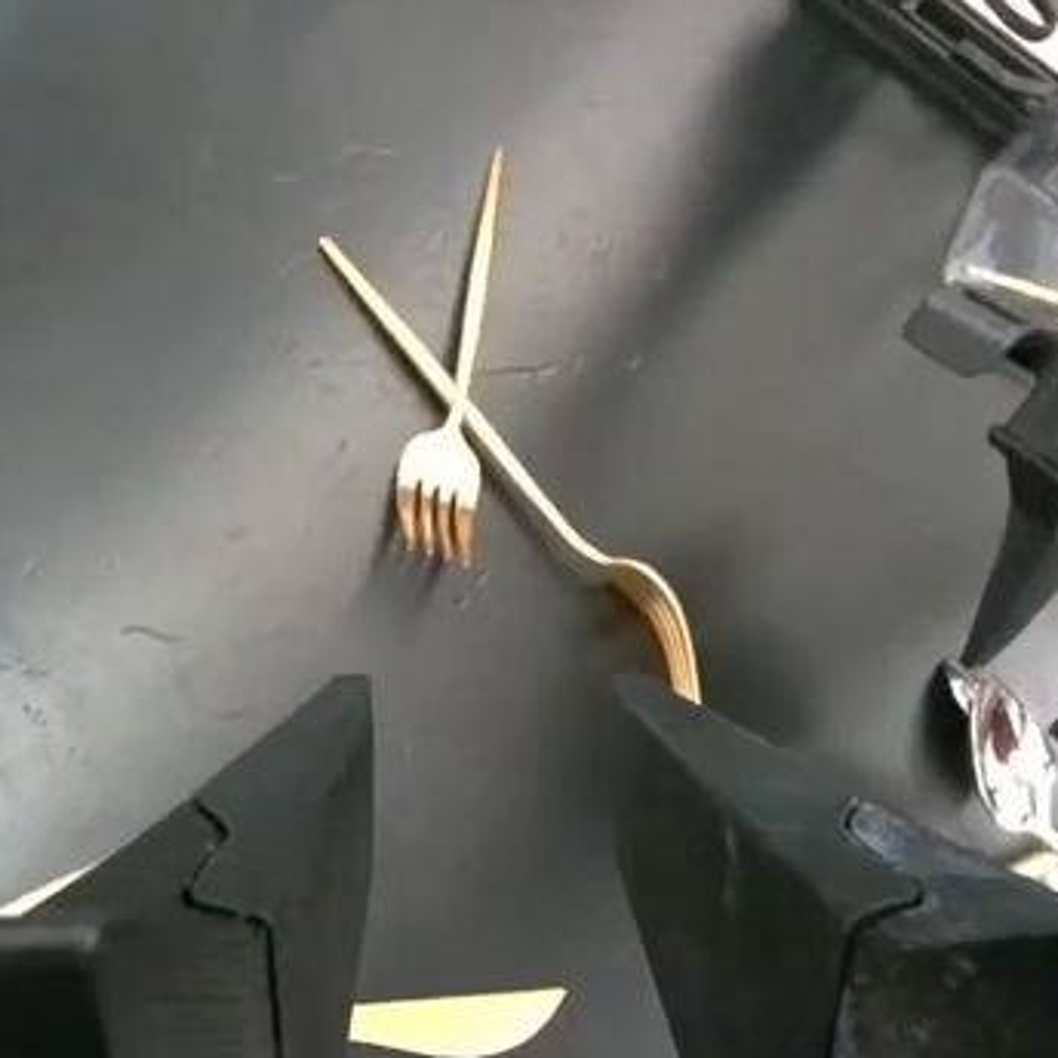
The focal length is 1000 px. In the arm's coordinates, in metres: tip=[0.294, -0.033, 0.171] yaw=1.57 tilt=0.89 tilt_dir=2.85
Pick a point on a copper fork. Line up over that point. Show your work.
Copper fork: at (441, 462)
Going straight down, the gripper lands at: (214, 925)
Error right in the image ~ 0.061 m
Error up in the image ~ 0.145 m
Image right, in the arm's axes = (cos(yaw), sin(yaw)) = (cos(1.57), sin(1.57)) = (0.001, 1.000)
Image up, in the arm's axes = (-sin(yaw), cos(yaw)) = (-1.000, 0.001)
Move = error right * image right + error up * image up = 0.061 * (0.001, 1.000) + 0.145 * (-1.000, 0.001) = (-0.145, 0.061) m
New position = tip + move = (0.294, -0.033) + (-0.145, 0.061) = (0.149, 0.028) m
Distance to move = sqrt((-0.145)**2 + 0.061**2) = 0.157 m
Already lined up (within 0.02 m)? 0.157 >= 0.02, so no
